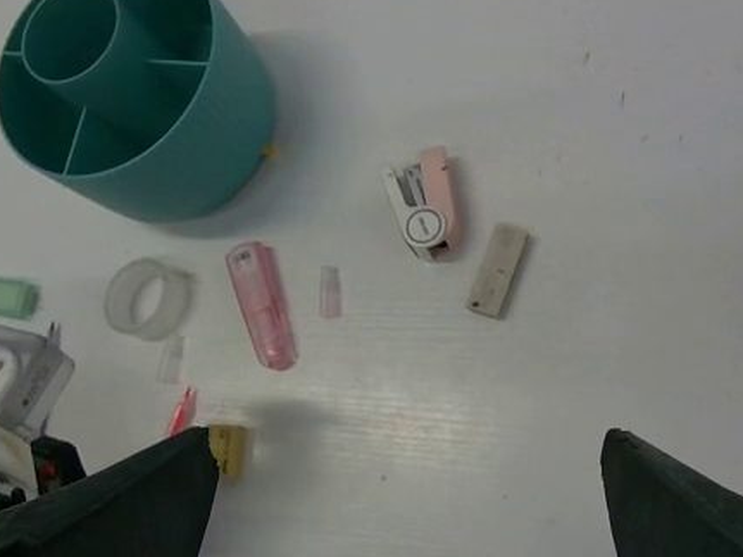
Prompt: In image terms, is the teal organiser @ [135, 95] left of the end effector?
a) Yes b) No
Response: a)

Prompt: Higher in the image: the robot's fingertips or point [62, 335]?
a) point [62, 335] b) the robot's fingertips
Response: a)

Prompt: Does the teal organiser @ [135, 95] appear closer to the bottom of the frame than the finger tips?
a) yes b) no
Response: b)

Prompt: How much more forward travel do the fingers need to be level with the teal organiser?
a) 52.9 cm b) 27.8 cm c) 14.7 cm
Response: b)

